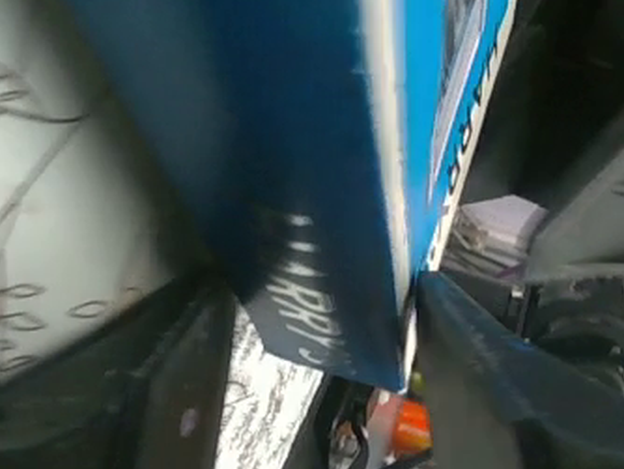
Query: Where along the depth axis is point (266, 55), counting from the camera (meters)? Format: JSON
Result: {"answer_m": 0.072}
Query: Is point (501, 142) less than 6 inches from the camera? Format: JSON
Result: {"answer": false}
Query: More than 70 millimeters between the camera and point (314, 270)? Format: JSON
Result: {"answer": true}
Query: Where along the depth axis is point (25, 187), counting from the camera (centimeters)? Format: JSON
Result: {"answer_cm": 8.7}
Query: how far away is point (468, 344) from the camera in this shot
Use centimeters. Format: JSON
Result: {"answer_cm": 9.9}
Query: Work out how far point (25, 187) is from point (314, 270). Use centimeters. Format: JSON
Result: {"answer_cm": 4.6}
